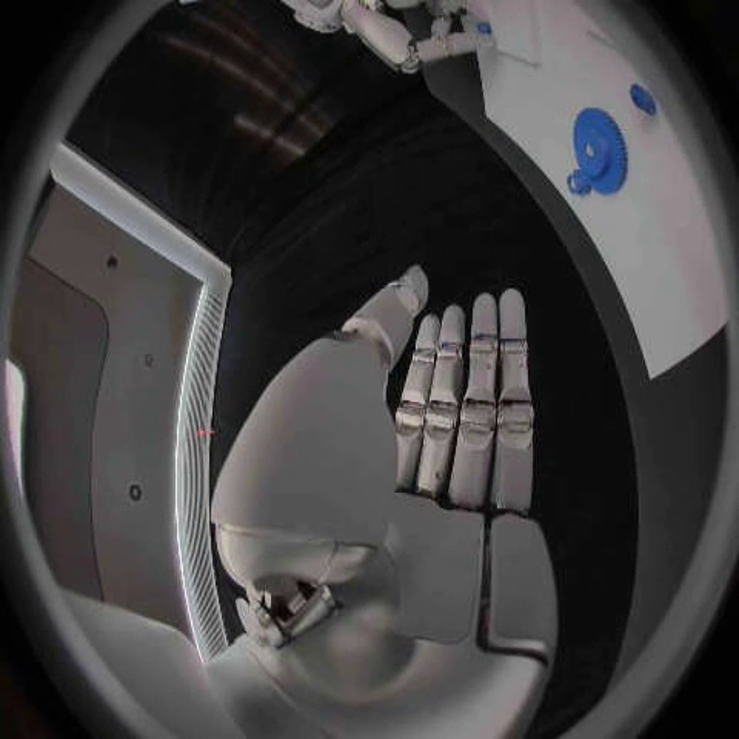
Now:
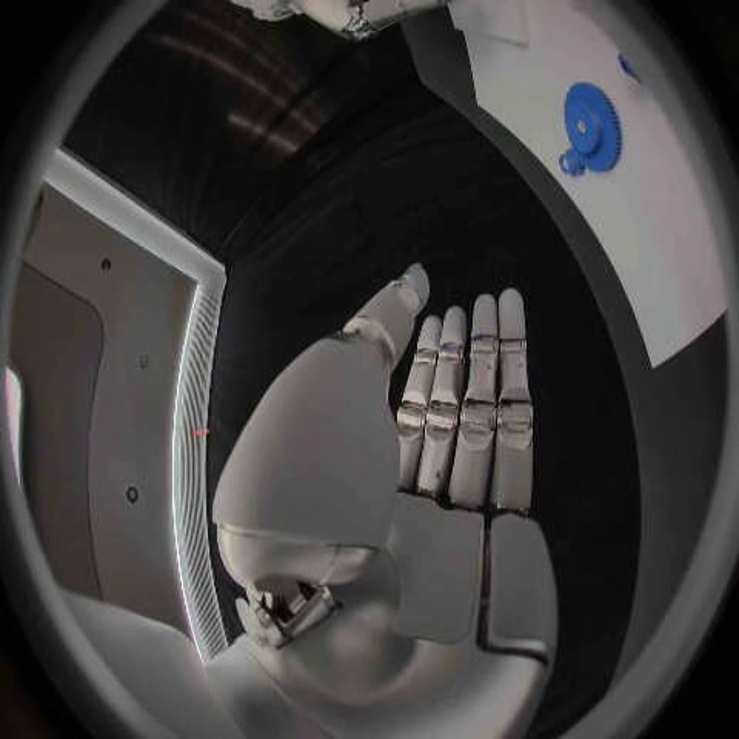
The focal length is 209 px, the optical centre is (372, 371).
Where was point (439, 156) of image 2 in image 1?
[444, 163]
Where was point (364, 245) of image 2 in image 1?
[369, 250]
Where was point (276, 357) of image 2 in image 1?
[281, 359]
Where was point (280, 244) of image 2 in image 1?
[286, 247]
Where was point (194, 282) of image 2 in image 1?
[200, 283]
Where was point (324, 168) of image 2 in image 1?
[329, 173]
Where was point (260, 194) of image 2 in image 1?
[266, 197]
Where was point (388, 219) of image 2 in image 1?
[394, 225]
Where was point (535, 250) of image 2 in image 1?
[537, 257]
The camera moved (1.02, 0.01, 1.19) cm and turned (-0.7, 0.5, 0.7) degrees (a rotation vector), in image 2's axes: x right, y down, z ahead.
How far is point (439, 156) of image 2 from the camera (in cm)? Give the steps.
Match in image 1: (444, 163)
Lens distortion: too large to triangulate
Depth by eye ≈ 72.0 cm
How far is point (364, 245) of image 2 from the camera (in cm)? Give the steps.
Match in image 1: (369, 250)
Lens distortion: too large to triangulate
Depth by eye ≈ 82.2 cm
